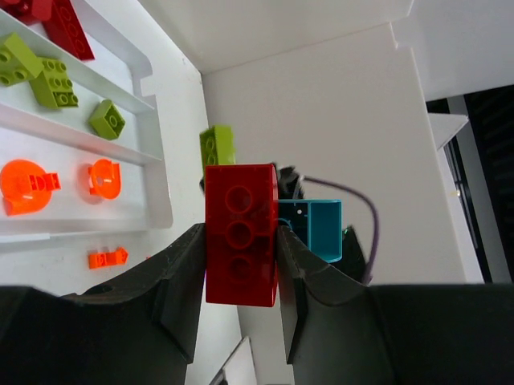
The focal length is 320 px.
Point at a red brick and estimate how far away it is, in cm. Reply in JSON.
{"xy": [240, 233], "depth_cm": 14.4}
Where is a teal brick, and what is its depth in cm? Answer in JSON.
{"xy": [315, 229], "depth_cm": 17.8}
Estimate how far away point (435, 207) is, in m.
0.744
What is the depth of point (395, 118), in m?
0.774
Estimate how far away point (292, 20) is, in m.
0.714
